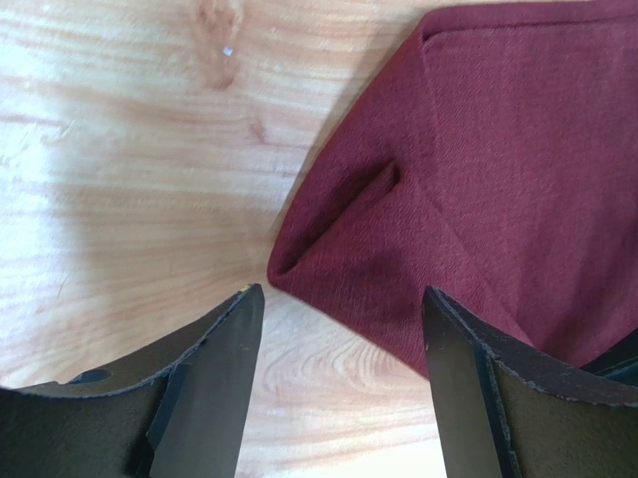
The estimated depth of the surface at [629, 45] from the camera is 20.8 centimeters.
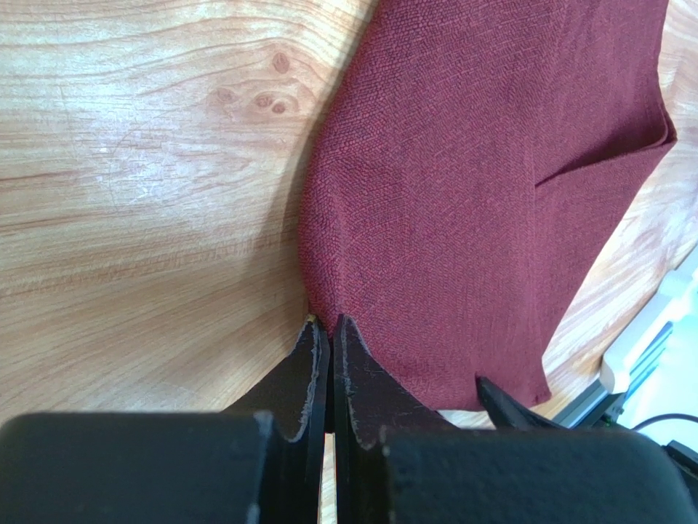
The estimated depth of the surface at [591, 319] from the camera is 41.3 centimeters.
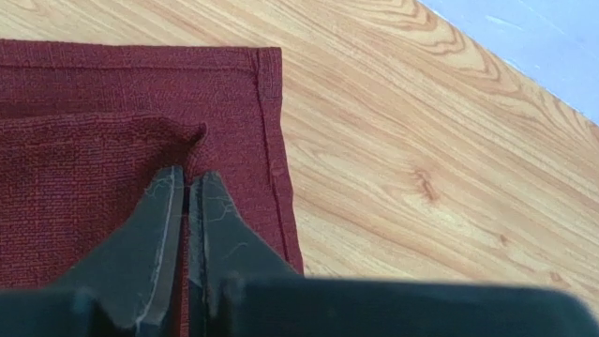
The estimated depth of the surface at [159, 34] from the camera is 20.3 centimeters.
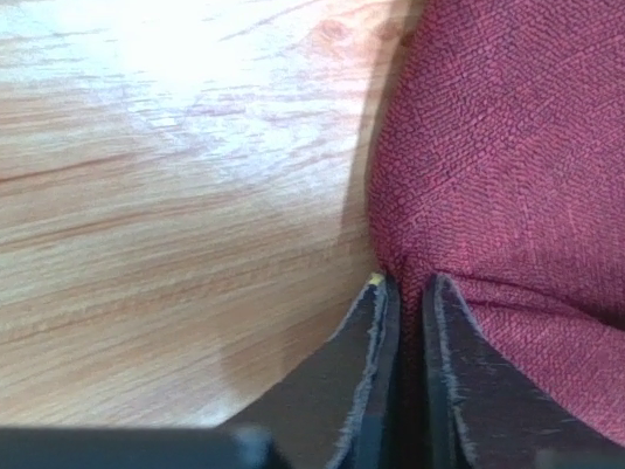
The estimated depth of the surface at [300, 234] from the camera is 14.0 centimeters.
